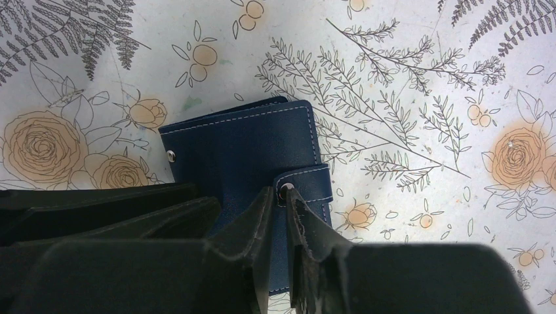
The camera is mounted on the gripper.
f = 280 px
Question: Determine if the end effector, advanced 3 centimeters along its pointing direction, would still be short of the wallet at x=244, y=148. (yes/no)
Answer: No.

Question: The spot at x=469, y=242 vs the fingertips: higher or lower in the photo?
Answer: Lower.

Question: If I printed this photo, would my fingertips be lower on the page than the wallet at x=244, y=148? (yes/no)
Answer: Yes.

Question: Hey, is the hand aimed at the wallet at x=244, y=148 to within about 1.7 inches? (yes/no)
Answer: Yes.

